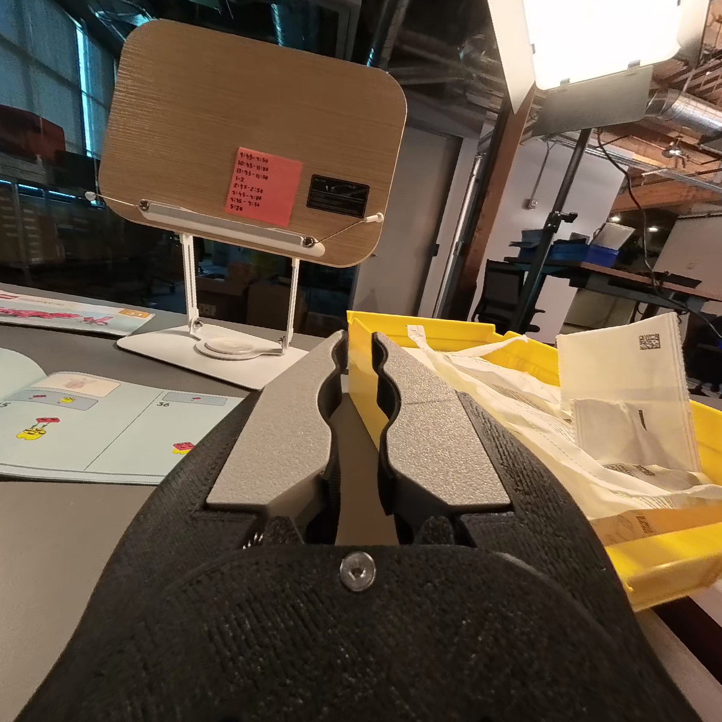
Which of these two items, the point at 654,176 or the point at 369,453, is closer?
the point at 369,453

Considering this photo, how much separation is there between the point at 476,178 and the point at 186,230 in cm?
456.5

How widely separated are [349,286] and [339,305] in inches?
11.83

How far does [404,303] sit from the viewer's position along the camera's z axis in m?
4.231

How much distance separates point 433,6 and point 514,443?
146.58 inches

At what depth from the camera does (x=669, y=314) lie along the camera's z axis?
0.215 m

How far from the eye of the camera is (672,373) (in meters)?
0.209

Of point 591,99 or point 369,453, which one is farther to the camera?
point 591,99

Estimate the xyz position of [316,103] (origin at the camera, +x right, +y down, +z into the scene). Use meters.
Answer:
(-0.052, -0.303, 0.356)

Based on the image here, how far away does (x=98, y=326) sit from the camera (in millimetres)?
401

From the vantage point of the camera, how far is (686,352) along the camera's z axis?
2904mm

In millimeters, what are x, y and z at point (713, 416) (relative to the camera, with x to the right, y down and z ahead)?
(239, 38, 205)

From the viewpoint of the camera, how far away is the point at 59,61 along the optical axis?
3492mm

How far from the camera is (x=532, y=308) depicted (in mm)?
2185

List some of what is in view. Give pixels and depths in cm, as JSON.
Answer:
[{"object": "wooden book stand", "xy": [250, 144], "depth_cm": 35.8}, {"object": "open instruction booklet", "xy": [97, 430], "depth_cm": 22.6}]

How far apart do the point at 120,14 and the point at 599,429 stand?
541.1 centimetres

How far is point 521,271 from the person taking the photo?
8.525 feet

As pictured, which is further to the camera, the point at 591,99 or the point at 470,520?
the point at 591,99
